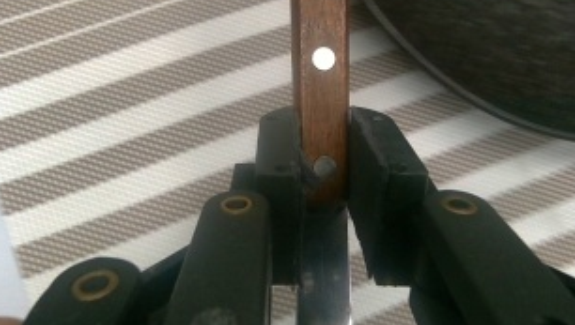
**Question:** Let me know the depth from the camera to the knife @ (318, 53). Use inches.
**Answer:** approx. 3.8 in

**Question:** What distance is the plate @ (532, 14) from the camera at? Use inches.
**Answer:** approx. 6.2 in

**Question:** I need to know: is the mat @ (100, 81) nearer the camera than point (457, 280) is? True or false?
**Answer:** false

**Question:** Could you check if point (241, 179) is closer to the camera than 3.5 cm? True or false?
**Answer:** false

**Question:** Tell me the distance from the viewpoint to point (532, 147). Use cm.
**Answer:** approx. 16.2 cm

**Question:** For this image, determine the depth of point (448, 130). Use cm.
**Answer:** approx. 15.9 cm

